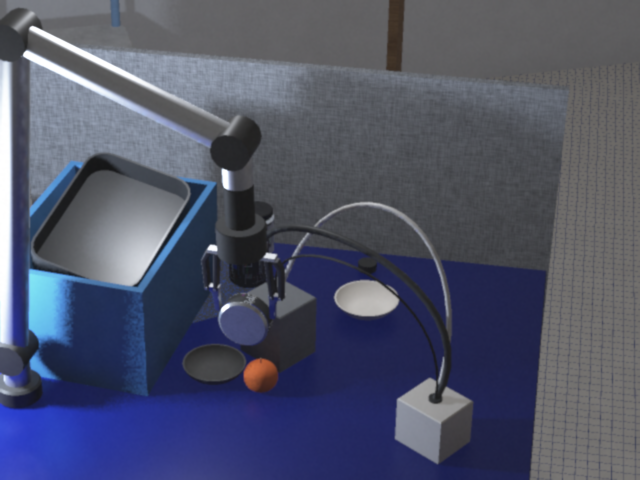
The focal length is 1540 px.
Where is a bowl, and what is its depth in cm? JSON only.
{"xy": [214, 364], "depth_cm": 281.8}
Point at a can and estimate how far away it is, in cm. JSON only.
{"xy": [245, 319], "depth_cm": 249.6}
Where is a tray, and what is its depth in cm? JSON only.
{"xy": [111, 221], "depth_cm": 286.4}
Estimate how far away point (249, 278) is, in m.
3.024
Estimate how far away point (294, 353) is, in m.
2.814
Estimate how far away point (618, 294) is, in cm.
448.2
